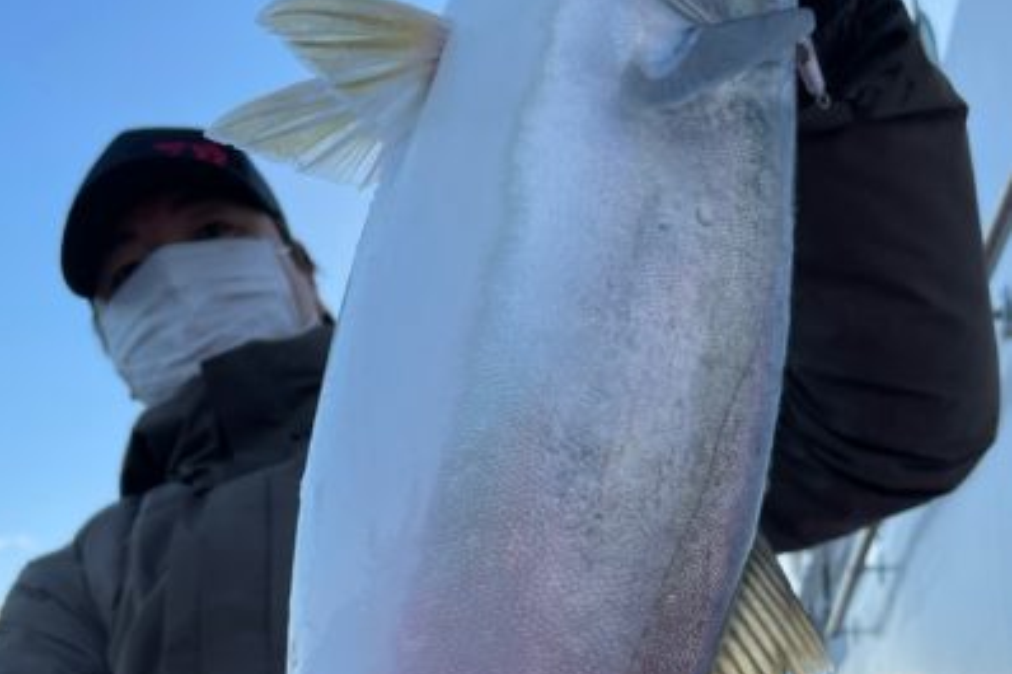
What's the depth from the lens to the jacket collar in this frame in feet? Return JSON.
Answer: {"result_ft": 5.2}
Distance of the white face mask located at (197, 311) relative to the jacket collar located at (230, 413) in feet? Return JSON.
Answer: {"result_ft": 0.3}
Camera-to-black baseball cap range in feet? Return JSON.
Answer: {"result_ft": 5.3}
